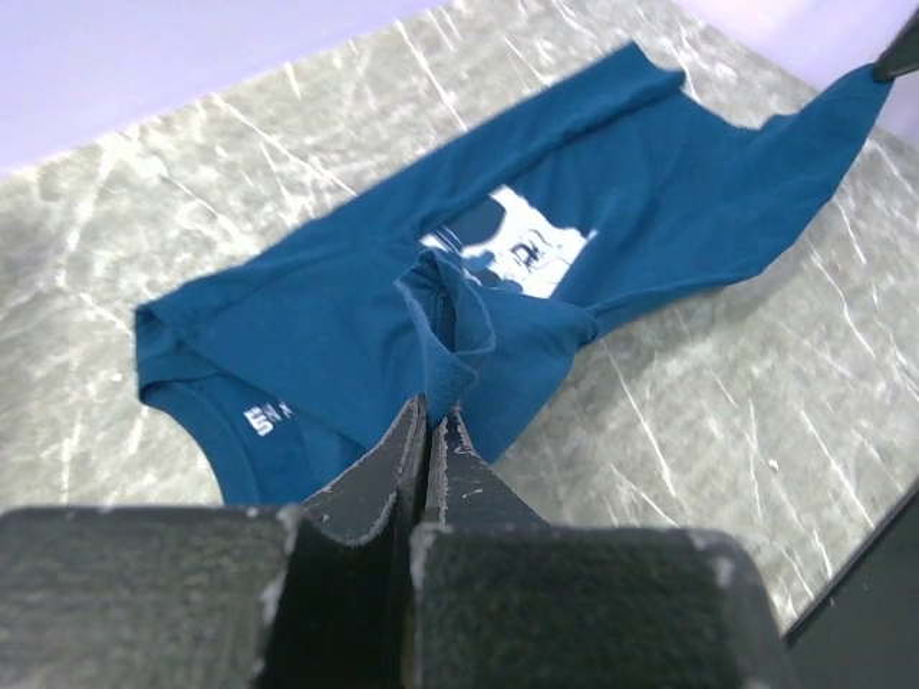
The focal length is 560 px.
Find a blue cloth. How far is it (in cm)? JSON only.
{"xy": [318, 323], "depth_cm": 44.8}
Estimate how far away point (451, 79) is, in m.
0.628
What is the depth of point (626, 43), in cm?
65.1
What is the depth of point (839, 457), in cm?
41.8
